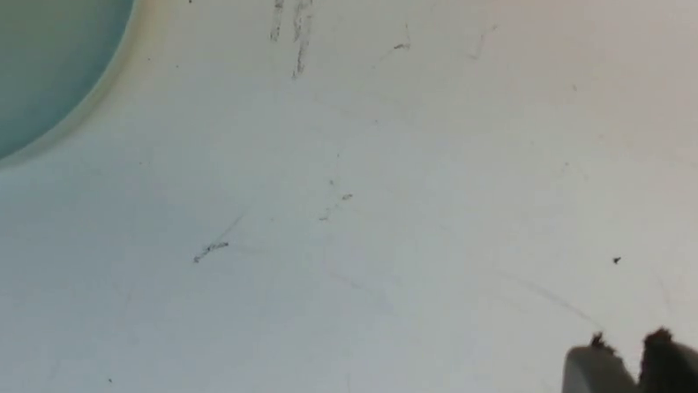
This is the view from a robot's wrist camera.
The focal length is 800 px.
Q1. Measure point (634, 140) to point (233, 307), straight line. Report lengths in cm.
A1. 17.7

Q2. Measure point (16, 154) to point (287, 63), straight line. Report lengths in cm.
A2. 13.3

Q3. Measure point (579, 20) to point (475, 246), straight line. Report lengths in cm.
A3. 10.6

